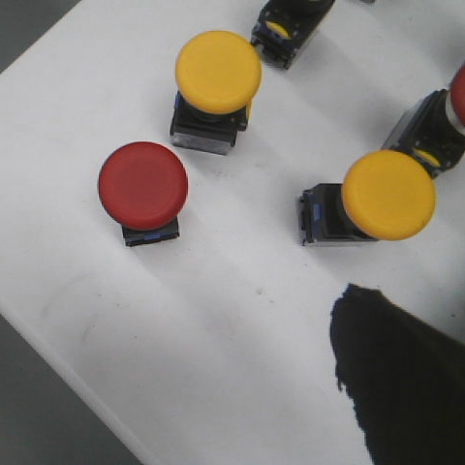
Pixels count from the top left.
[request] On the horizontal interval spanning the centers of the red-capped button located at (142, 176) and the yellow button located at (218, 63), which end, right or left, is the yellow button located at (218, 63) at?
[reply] Right.
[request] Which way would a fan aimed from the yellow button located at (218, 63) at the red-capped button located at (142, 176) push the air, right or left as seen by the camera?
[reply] Left.
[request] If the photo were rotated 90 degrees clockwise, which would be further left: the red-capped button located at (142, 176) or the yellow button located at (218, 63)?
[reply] The red-capped button.
